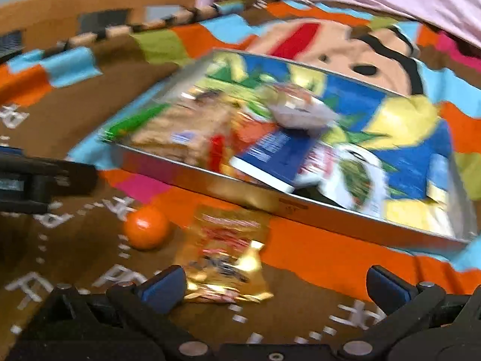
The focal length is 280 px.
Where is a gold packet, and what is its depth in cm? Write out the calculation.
Location: (219, 259)
Edges: (177, 255), (259, 253)
Apparent size = sqrt((259 - 177)**2 + (255 - 253)**2) = 82 px
True size ~ 5.5 cm
Distance from the camera = focal length * true size / apparent size = 280 * 5.5 / 82 = 18.8 cm
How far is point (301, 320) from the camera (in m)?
0.156
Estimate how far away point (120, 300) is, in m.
0.075
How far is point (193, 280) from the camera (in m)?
0.157
